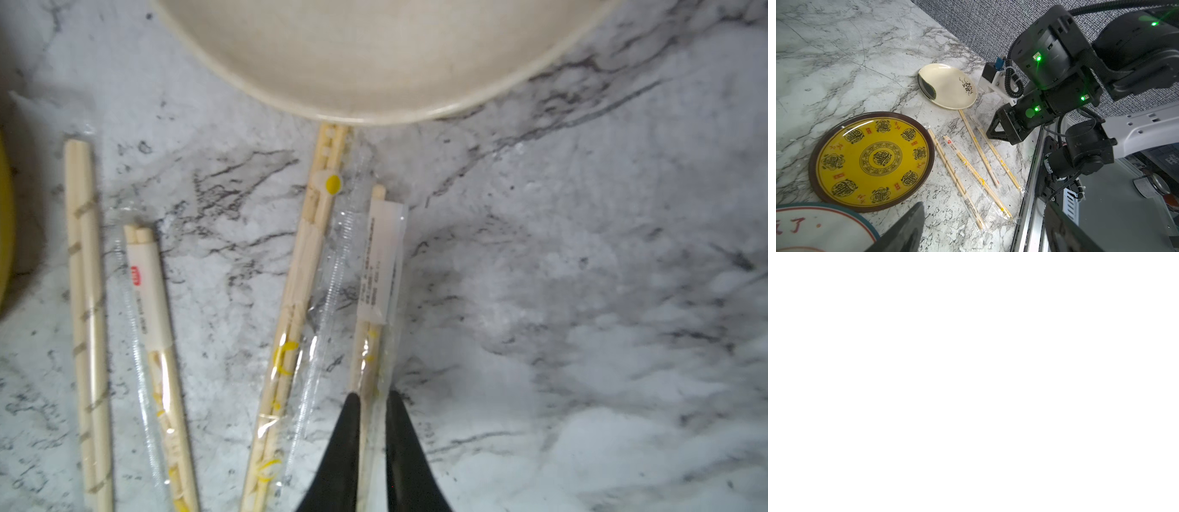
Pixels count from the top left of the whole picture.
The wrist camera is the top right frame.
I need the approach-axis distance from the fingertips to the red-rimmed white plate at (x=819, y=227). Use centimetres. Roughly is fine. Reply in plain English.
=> Along where the gripper points, the separation between its tips and the red-rimmed white plate at (x=819, y=227) is 3 cm.
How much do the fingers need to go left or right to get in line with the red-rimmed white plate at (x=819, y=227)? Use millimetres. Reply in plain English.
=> Centering the tool tip on the red-rimmed white plate at (x=819, y=227) calls for a sideways translation of 172 mm left.
